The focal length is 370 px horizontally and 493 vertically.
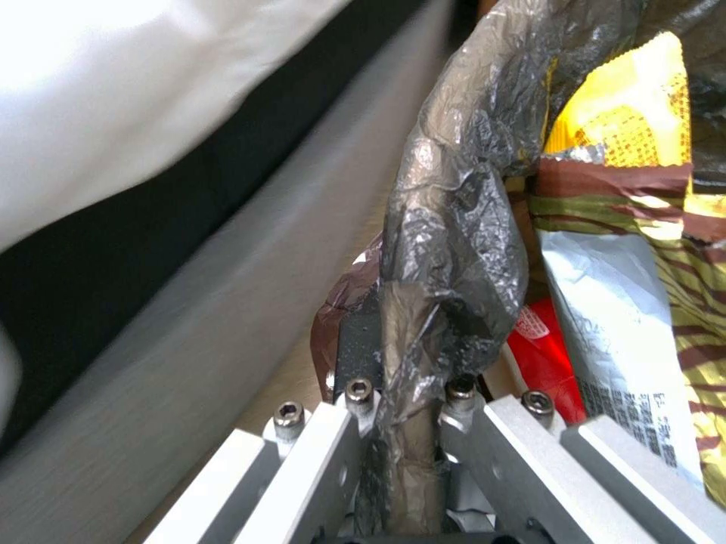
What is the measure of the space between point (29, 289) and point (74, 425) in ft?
0.39

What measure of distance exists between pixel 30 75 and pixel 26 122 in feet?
0.07

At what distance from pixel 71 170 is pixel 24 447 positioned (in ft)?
0.69

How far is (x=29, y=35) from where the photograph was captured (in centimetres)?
20.3

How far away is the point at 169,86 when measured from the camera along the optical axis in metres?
0.31

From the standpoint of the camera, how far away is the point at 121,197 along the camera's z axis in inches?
12.74

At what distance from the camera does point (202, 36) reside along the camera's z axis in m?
0.32

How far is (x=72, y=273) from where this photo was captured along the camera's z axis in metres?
0.31

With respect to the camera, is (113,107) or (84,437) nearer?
(113,107)

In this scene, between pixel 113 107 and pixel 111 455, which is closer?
pixel 113 107

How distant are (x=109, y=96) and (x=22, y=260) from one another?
12.1 centimetres

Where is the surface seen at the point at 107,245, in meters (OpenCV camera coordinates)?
(-0.228, -0.020, 0.328)

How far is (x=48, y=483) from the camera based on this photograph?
1.121 ft

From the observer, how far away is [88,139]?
0.25 m

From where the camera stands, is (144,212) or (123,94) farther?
(144,212)

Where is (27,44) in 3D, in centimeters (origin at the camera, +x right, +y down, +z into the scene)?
(-18.5, -9.6, 20.2)

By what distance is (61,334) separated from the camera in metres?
0.32
